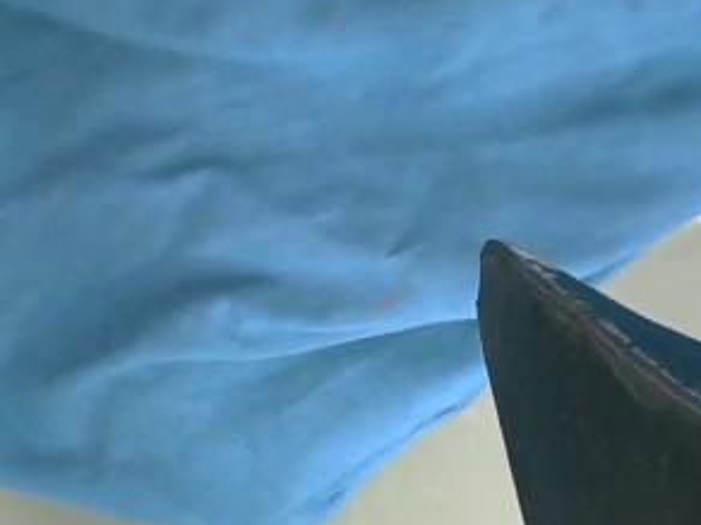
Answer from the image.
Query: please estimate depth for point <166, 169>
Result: approx. 24 cm
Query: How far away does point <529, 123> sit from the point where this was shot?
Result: approx. 25 cm
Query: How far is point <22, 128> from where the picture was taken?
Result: approx. 23 cm
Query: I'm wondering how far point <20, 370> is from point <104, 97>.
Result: approx. 8 cm
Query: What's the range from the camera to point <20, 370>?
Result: approx. 26 cm
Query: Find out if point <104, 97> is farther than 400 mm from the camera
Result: nope
